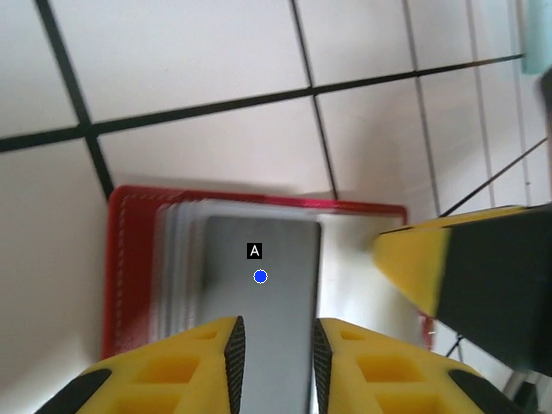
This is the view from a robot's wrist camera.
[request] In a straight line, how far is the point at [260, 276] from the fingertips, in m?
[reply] approximately 0.039 m
